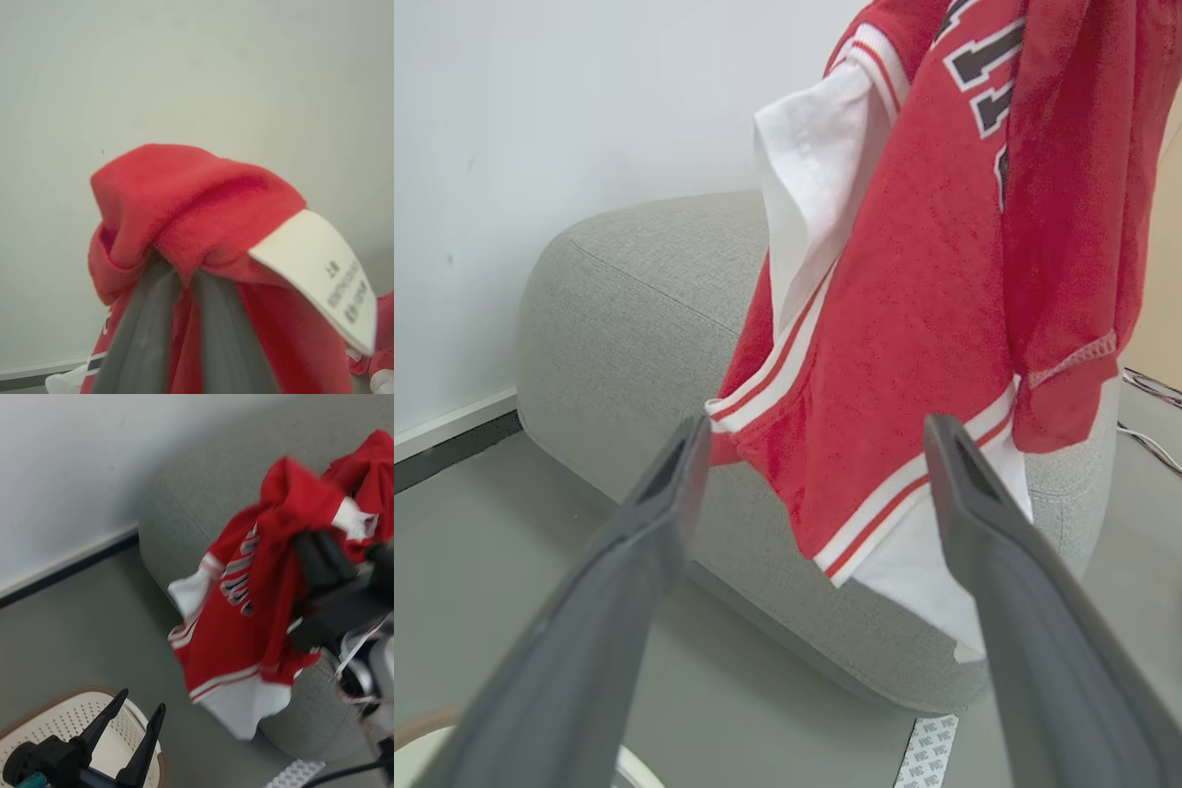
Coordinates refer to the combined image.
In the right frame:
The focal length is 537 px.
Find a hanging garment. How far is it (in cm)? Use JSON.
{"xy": [944, 328], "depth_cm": 18.6}
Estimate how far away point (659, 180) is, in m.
0.699
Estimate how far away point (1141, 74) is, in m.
0.171
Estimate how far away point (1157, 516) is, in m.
0.899
